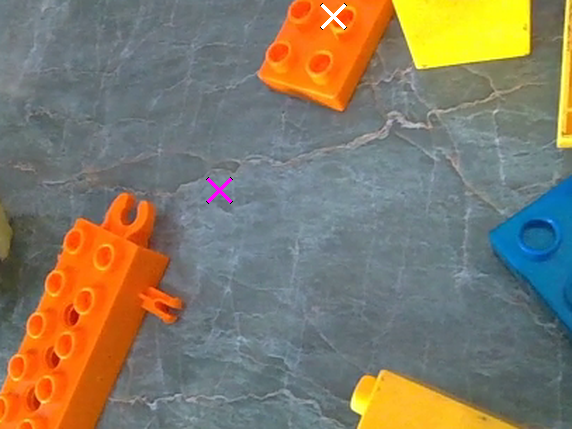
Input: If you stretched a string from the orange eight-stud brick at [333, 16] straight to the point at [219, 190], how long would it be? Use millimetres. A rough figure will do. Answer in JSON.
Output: {"answer_mm": 68}
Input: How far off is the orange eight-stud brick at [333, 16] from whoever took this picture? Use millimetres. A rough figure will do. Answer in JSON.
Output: {"answer_mm": 180}
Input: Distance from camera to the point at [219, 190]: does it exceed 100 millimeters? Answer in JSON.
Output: {"answer": true}
